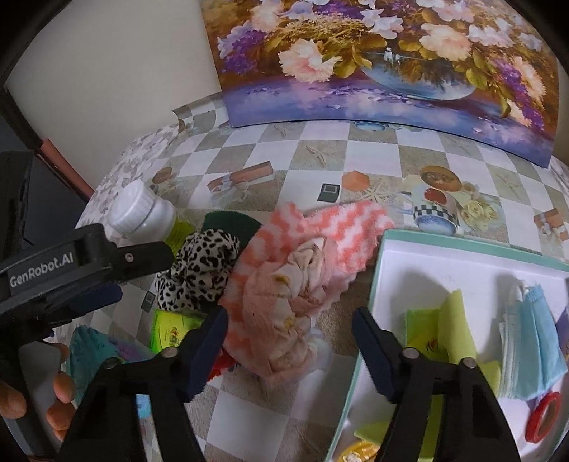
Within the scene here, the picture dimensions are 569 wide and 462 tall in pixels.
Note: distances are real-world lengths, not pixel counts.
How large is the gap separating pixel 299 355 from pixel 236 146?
0.305 m

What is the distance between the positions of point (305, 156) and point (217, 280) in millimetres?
192

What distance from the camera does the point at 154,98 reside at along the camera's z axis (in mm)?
438

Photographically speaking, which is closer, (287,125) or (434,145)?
(434,145)

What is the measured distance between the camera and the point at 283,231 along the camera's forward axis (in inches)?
6.43

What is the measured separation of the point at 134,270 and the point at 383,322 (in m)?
0.170

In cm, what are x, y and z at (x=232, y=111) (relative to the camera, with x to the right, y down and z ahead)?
(-8.9, -20.9, 33.6)

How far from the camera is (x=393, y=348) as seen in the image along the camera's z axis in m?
0.069

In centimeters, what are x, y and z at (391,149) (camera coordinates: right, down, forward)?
(13.3, -10.5, 24.0)

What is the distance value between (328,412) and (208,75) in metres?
0.575

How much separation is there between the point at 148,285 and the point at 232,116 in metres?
0.301

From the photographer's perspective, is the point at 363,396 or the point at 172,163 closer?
the point at 363,396

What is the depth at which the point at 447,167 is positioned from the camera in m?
0.205

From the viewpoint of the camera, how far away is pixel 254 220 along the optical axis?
19.7cm

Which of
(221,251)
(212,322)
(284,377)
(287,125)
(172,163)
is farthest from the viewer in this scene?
(172,163)

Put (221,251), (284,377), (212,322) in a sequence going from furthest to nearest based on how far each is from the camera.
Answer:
(221,251)
(284,377)
(212,322)

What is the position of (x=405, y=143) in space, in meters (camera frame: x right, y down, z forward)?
(0.155, -0.116, 0.239)

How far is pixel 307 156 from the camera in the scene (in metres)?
0.266

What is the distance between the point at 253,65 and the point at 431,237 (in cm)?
33.1

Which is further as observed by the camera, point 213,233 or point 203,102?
point 203,102

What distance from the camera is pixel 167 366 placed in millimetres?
60

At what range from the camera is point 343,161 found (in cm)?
24.6

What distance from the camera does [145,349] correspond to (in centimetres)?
18.6
